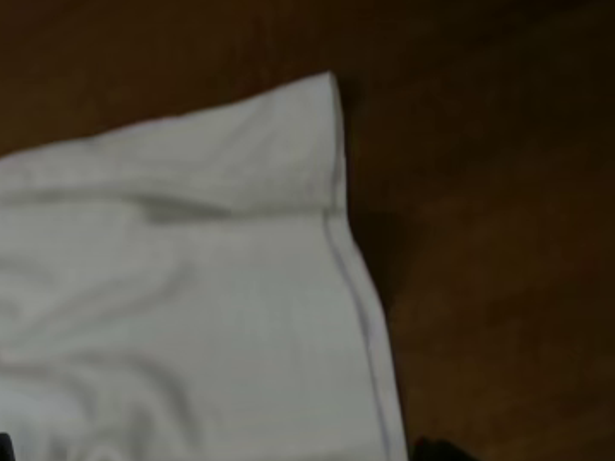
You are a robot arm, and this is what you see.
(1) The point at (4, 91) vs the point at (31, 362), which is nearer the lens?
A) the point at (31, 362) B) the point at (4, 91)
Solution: A
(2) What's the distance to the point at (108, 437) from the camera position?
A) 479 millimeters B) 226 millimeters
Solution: B
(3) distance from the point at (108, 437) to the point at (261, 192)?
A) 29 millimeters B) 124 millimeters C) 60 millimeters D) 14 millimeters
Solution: B
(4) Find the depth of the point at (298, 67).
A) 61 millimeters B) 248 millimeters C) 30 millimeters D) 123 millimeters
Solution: B
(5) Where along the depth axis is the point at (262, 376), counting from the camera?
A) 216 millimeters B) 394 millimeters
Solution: A
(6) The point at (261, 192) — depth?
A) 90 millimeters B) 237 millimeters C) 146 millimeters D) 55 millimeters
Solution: B
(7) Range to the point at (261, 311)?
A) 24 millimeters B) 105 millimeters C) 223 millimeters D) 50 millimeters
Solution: C
